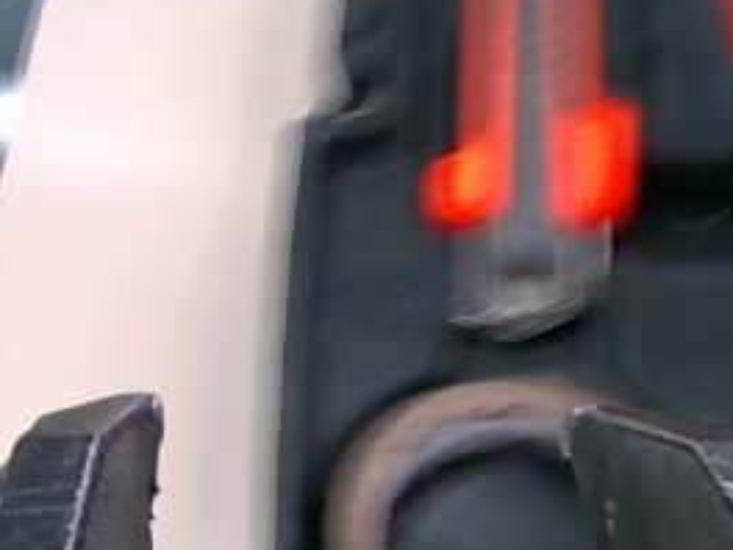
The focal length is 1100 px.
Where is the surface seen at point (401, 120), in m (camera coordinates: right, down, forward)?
(0.006, -0.026, 0.188)

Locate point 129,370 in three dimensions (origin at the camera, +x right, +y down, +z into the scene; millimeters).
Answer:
(-43, 17, 199)

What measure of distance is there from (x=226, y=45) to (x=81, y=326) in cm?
6.8

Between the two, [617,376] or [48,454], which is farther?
[617,376]

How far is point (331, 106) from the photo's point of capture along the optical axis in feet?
0.615

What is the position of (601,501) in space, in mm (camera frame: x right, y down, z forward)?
(25, 24, 117)

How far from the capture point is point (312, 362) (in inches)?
6.52

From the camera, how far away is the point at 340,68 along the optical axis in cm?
19.1

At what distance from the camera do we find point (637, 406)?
16.3cm

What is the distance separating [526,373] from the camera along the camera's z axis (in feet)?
0.556

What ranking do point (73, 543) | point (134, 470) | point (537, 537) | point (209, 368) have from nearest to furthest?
1. point (73, 543)
2. point (134, 470)
3. point (537, 537)
4. point (209, 368)

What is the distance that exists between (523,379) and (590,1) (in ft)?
0.238

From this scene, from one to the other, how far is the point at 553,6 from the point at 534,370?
0.068 m

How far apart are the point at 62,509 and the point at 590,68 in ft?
0.468

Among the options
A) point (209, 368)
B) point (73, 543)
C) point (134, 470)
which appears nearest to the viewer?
point (73, 543)

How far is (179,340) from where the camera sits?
0.658 ft

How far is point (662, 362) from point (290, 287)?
0.186 ft

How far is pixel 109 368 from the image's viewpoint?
199 mm

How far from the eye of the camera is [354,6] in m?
0.196

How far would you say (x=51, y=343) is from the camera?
0.669ft

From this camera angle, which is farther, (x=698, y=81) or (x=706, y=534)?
(x=698, y=81)

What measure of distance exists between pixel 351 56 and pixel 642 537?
11.6 cm

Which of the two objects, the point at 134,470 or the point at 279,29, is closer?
the point at 134,470
